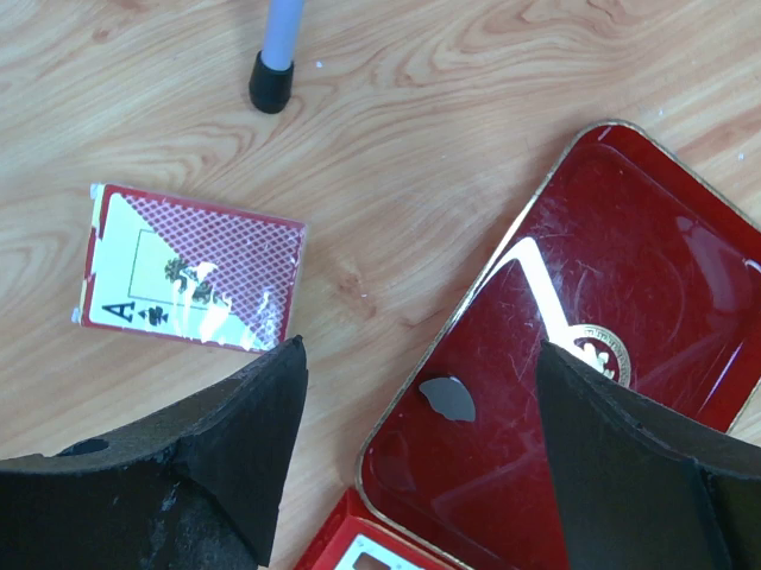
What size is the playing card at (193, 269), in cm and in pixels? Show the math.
Real size ~ 9.1 cm
Endpoints: (89, 253), (294, 285)
Size in pixels = sqrt((294 - 89)**2 + (285 - 253)**2) = 207 px
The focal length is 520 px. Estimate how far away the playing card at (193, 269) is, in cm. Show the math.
Distance = focal length * real size / size in pixels = 520 * 9.1 / 207 = 22.9 cm
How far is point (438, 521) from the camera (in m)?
0.275
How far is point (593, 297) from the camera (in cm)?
28.4
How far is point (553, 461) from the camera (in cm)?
12.8
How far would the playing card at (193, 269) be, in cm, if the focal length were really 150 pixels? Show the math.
Distance = focal length * real size / size in pixels = 150 * 9.1 / 207 = 6.6 cm
